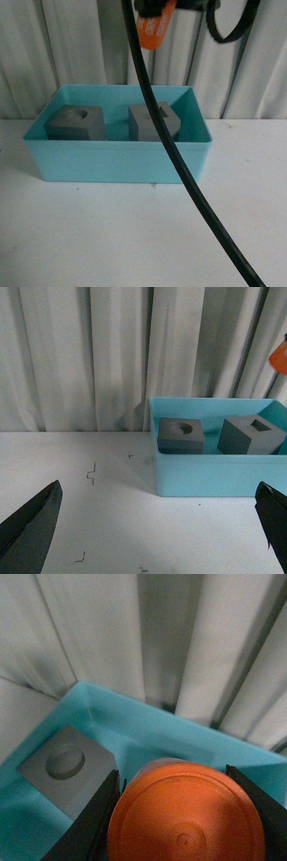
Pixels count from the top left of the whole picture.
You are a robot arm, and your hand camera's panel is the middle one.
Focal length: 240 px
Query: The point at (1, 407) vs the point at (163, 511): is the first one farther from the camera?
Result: yes
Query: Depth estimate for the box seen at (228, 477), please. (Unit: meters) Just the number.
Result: 0.412
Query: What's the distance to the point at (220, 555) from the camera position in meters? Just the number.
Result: 0.351
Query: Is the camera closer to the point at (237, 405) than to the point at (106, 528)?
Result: no
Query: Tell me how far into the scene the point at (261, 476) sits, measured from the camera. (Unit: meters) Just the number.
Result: 0.414
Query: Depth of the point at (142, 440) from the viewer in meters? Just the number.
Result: 0.599
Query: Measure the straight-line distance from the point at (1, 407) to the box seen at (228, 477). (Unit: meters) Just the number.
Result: 0.520
